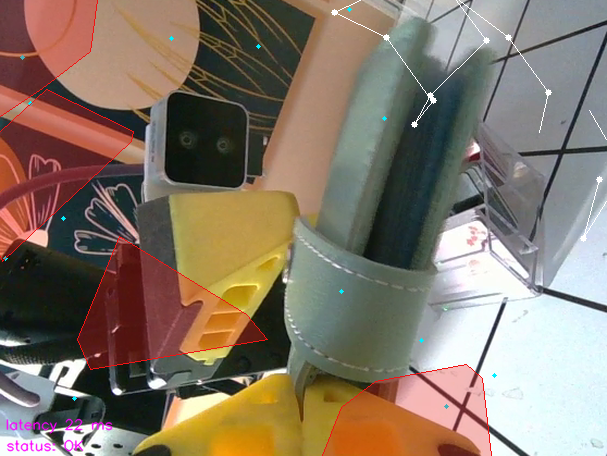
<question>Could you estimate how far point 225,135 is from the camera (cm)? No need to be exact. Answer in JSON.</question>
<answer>{"estimate_cm": 20}</answer>
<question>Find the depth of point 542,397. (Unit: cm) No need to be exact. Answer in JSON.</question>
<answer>{"estimate_cm": 26}</answer>
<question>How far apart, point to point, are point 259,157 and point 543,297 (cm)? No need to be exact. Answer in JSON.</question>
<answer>{"estimate_cm": 21}</answer>
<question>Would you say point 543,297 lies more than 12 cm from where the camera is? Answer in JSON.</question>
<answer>{"estimate": true}</answer>
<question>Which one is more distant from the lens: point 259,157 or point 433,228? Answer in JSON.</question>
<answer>{"estimate": "point 259,157"}</answer>
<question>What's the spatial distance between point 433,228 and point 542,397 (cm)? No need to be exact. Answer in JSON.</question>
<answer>{"estimate_cm": 24}</answer>
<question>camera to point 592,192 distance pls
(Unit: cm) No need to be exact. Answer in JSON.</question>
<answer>{"estimate_cm": 28}</answer>
